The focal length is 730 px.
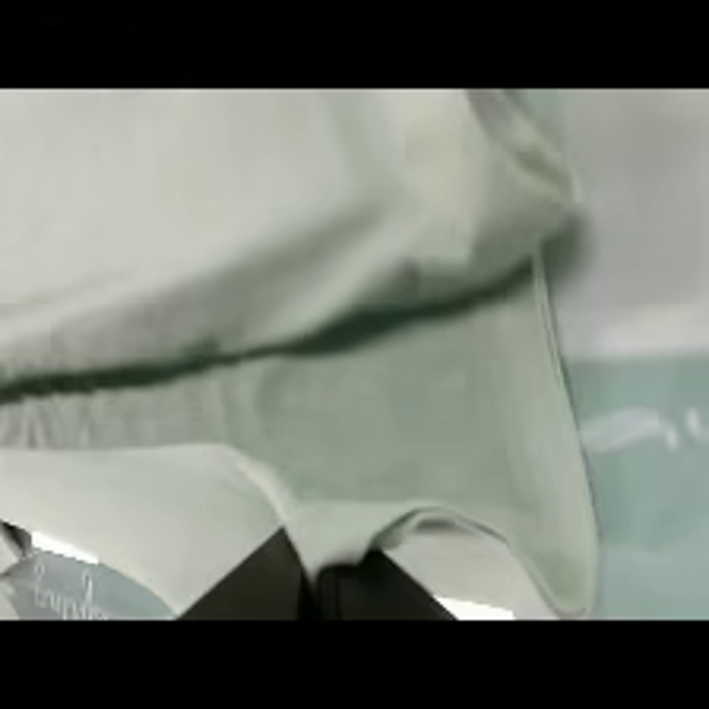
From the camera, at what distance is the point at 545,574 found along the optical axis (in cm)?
22.7

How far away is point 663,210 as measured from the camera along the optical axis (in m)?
0.17

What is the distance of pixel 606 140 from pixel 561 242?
0.03 meters

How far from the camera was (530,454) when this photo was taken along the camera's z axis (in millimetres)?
217

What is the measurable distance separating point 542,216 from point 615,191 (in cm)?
1.9

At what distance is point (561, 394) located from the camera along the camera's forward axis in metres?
0.20

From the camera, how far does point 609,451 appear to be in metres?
0.20

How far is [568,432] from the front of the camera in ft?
0.68

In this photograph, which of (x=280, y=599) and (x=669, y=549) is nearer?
(x=280, y=599)

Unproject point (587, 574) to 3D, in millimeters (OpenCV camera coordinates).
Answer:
(84, 54, 218)

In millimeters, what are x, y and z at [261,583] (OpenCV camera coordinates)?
(-9, 38, 144)

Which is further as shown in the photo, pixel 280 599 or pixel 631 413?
pixel 631 413

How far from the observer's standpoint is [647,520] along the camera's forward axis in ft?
0.66

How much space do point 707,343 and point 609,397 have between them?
29mm

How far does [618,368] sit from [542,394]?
2.4 cm

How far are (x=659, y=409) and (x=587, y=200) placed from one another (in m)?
0.06

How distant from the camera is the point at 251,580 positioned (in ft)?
0.47

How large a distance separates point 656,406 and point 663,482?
0.02 meters

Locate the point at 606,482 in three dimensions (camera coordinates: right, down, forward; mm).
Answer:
(84, 25, 204)

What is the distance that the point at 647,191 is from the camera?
0.562 ft
